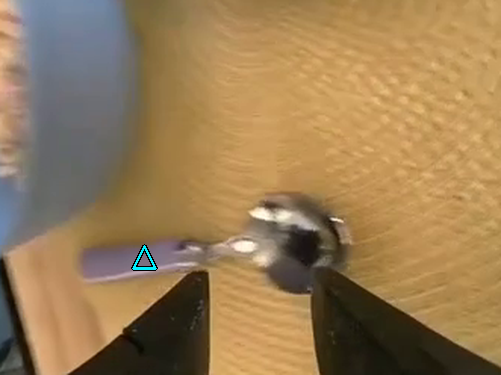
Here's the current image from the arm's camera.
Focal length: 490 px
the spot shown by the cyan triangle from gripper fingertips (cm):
12.3
